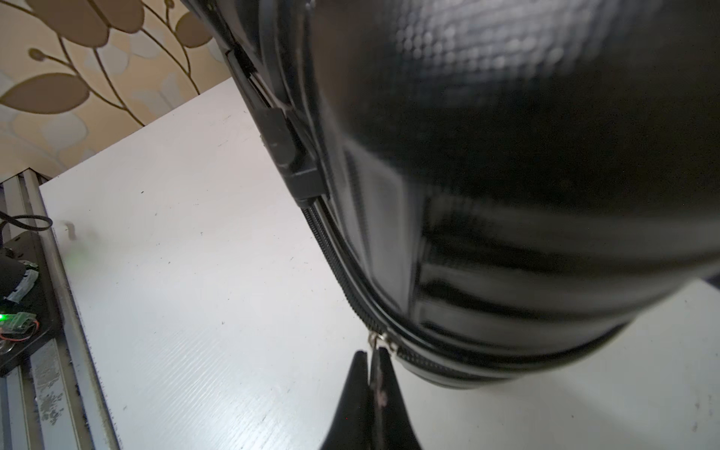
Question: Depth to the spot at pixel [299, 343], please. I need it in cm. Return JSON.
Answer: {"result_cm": 22.0}

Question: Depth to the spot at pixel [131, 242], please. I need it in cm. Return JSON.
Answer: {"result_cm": 32.2}

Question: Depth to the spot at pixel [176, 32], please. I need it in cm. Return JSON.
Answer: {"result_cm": 51.7}

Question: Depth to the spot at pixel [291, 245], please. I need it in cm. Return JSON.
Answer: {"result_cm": 28.3}

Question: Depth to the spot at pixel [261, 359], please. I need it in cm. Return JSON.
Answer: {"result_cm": 21.7}

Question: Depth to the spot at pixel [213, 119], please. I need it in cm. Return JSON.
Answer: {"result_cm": 48.1}

